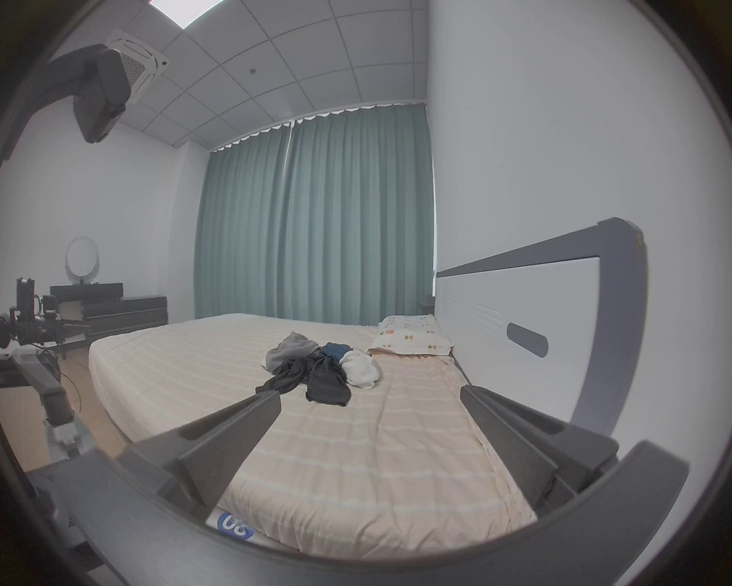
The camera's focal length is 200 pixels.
[INFO] distance camera to the point at 319,243: 202 centimetres
[INFO] distance camera to the point at 358,227: 194 centimetres
[INFO] distance camera to the point at 426,176: 179 centimetres
[INFO] distance camera to the point at 233,193: 223 centimetres
[INFO] distance camera to the point at 303,261: 207 centimetres
[INFO] distance camera to the point at 342,429: 44 centimetres
[INFO] the point at 260,141 distance from lens: 212 centimetres
[INFO] est. distance the point at 303,261 to the point at 233,193: 154 centimetres
